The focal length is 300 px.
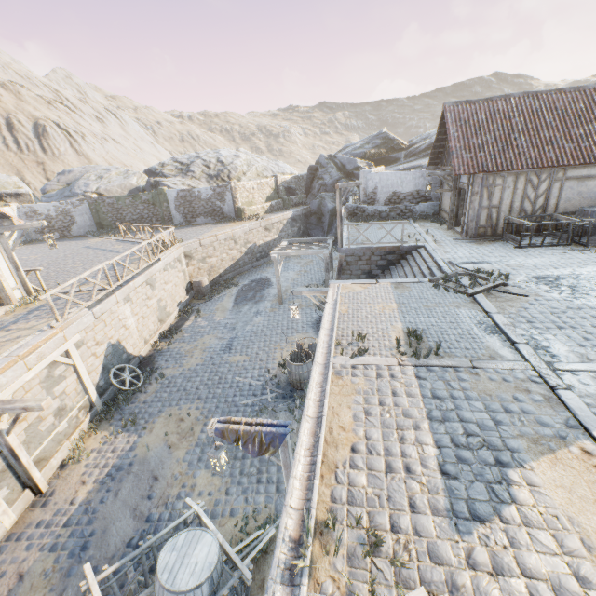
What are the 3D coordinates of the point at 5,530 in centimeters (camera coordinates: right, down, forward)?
(-690, 548, 702)

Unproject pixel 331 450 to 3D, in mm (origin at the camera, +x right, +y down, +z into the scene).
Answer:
(504, 2321, 4543)

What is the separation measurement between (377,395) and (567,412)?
9.66 feet

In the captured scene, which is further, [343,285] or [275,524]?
[343,285]

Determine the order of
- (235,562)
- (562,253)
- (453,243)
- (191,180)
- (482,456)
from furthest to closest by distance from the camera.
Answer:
1. (191,180)
2. (453,243)
3. (562,253)
4. (235,562)
5. (482,456)

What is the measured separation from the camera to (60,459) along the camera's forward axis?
865cm

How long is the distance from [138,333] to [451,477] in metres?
13.1

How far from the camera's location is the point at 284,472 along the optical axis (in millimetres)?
5758

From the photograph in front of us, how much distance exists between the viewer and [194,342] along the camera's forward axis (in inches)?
562

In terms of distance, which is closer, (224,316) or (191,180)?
(224,316)

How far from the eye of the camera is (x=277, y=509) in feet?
22.9

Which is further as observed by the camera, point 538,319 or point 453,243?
point 453,243

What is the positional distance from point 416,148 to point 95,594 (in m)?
37.0

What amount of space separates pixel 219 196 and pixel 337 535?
26.0m

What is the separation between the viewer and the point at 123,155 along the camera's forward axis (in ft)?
187

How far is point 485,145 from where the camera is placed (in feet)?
43.7

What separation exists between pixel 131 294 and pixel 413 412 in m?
12.4

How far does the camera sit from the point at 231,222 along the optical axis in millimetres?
25562

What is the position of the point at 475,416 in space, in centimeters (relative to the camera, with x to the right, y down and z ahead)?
(290, 194, 486)

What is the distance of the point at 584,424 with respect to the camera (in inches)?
177

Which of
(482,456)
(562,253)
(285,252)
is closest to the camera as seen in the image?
(482,456)

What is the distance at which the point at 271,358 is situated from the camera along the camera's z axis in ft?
41.1

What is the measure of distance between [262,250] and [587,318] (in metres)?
20.7
